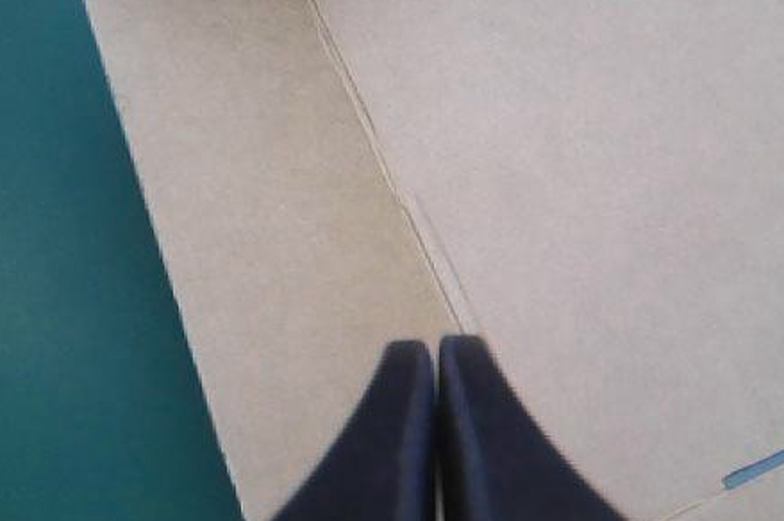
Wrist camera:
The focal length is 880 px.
- forward distance from the gripper tips along the approach axis to the teal-green cover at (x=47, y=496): 15.9 cm
- hand lateral shift for the teal-green cover: left 13.5 cm
- the teal-green cover height off gripper centerline, wrist view: down 15.1 cm
